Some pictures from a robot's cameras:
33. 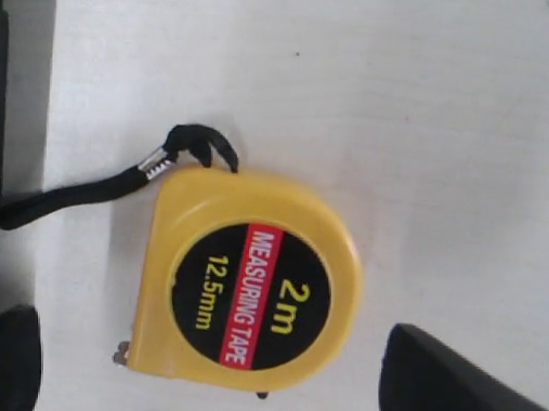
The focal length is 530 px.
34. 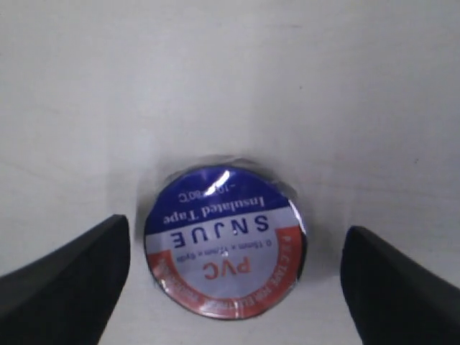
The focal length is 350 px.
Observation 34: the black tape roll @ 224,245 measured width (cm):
5.0
